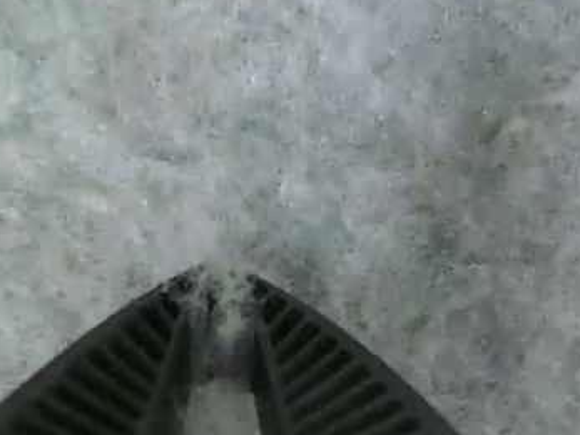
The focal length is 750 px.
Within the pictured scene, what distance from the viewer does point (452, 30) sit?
0.14 metres

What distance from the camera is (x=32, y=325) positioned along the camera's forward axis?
0.416 feet

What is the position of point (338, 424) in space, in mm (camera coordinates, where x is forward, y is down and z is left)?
(100, 27, -6)

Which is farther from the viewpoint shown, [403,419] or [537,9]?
[537,9]

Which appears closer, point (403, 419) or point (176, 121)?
point (403, 419)

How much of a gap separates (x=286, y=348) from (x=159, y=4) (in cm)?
6.3

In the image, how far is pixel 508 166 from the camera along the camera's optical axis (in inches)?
5.85

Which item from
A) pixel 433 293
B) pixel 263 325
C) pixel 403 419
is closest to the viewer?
pixel 403 419

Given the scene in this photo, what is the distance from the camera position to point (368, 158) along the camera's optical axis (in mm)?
141

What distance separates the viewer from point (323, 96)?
138mm

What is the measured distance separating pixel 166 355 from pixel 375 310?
45 mm

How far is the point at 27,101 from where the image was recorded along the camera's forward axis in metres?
0.12

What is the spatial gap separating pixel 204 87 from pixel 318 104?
0.84 inches

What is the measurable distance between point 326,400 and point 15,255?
0.188ft

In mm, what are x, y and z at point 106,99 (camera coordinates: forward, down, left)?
(128, -20, 32)

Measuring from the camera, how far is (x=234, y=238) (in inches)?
5.32

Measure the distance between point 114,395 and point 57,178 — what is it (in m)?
0.04

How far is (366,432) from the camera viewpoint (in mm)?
98

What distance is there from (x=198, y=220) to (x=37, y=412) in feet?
0.16

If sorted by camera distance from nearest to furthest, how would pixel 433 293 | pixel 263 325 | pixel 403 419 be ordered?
1. pixel 403 419
2. pixel 263 325
3. pixel 433 293

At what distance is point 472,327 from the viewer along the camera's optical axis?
148 millimetres

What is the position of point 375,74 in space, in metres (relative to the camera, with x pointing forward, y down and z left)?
(0.141, -0.027, -0.016)
